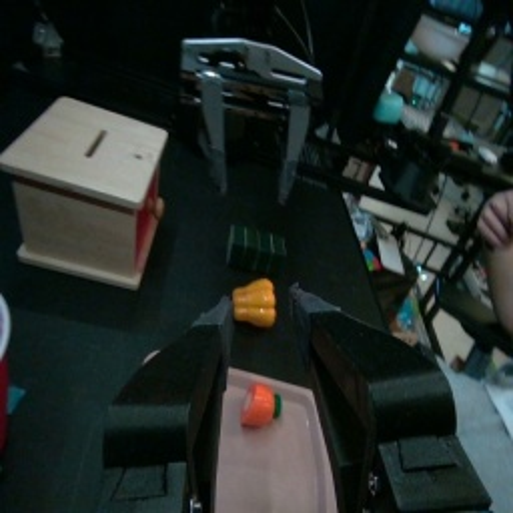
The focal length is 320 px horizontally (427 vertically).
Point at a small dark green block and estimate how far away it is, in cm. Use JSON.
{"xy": [251, 245], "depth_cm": 46.6}
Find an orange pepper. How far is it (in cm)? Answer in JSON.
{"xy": [261, 405], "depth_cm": 32.7}
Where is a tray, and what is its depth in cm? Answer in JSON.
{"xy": [261, 451], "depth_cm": 33.1}
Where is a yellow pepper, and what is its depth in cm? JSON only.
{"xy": [253, 303], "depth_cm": 40.9}
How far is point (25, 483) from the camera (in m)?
0.26
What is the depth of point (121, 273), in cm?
40.1
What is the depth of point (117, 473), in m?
0.07
